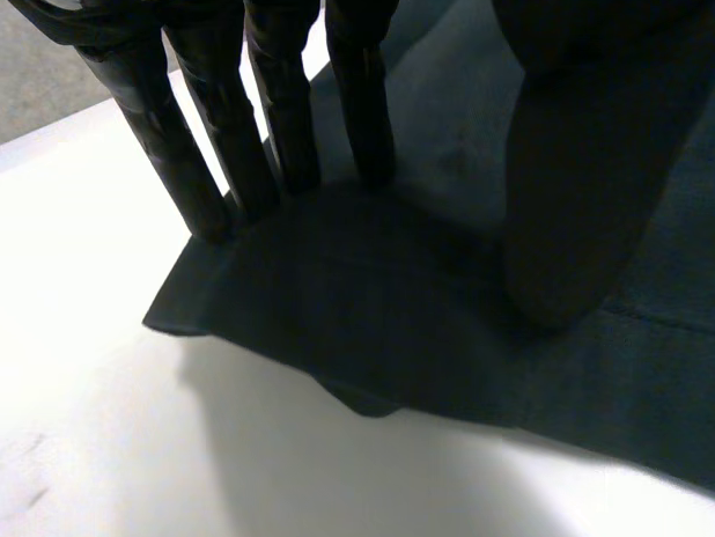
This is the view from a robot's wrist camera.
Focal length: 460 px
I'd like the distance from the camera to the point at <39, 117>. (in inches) 22.7
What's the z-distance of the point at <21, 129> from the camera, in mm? 574
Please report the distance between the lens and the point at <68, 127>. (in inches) 21.6
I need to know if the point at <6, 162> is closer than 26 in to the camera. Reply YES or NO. YES
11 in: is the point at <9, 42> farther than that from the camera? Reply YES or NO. YES
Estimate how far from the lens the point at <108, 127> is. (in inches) 20.1
